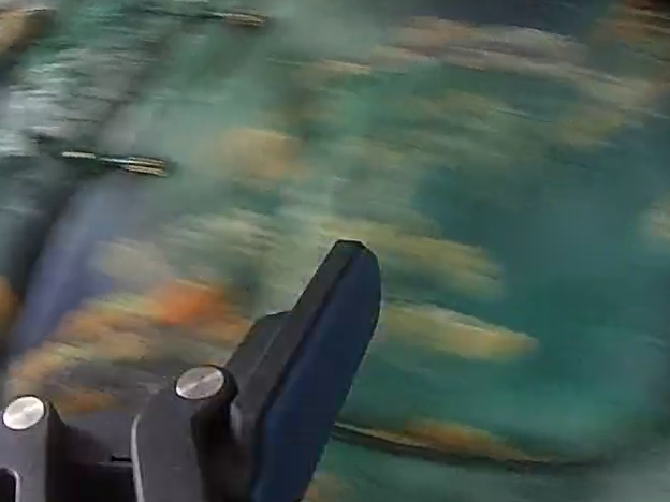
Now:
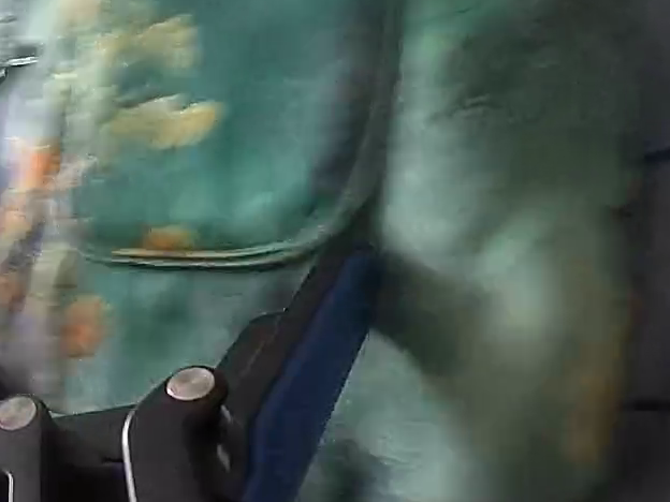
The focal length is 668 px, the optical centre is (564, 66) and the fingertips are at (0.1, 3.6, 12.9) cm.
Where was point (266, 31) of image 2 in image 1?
[576, 289]
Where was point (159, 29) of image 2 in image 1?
[438, 245]
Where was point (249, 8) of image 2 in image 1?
[555, 264]
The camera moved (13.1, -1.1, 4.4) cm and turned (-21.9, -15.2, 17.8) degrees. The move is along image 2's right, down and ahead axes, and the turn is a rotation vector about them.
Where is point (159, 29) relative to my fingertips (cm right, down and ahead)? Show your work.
Match in image 1: (438, 245)
Lens distortion: too large to triangulate
Depth by eye ≈ 15.5 cm
Right of the camera ≈ -10.9 cm
Down from the camera ≈ -1.0 cm
From the fingertips = (right, down, depth) - fingertips = (-10.9, -1.0, 15.5) - (0.1, 3.6, 12.9) = (-11.0, -4.6, 2.6) cm
Would the fingertips close on that exact spot? no
